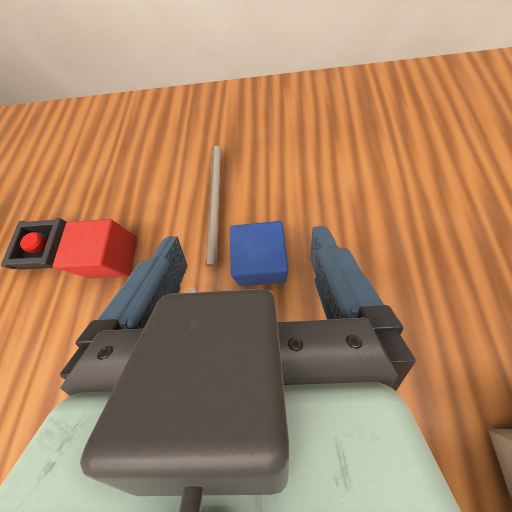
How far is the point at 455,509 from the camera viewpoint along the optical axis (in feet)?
0.125

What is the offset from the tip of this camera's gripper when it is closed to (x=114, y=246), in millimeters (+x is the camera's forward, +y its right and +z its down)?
(80, -151, -4)

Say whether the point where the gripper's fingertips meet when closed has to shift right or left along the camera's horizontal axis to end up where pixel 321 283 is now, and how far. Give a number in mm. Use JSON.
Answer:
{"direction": "right", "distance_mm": 48}

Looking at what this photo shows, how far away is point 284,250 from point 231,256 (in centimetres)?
5.2

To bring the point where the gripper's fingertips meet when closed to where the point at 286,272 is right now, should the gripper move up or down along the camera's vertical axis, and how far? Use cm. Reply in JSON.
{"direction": "down", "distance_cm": 2.2}

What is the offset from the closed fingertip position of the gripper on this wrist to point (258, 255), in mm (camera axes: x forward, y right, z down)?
(50, 10, 6)

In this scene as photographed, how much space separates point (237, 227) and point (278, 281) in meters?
0.074

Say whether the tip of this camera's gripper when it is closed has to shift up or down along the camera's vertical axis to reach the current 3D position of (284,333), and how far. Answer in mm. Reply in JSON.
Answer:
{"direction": "down", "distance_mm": 31}

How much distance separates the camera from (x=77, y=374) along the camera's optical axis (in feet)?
0.208

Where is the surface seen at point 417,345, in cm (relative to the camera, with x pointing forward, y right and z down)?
(21.2, 16.1, 8.9)

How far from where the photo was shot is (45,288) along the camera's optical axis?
0.269 metres

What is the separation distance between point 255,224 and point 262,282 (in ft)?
0.208

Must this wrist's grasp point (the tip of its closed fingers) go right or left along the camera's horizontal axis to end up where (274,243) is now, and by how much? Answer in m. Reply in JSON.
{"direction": "right", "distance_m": 0.026}

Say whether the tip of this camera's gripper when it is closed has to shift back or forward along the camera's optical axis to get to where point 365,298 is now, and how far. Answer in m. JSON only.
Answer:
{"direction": "back", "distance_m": 0.068}

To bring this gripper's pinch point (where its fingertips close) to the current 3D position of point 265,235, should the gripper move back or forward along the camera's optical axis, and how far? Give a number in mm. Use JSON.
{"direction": "forward", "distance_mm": 57}

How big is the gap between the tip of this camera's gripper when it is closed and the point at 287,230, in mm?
122

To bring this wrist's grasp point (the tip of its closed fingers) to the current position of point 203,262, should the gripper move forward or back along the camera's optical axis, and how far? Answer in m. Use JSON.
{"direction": "forward", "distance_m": 0.104}

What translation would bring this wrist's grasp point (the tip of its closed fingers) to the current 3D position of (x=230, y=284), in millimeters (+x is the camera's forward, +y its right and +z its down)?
(92, -23, 40)

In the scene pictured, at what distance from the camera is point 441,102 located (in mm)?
318

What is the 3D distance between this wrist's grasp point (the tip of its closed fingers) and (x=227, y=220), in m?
0.132
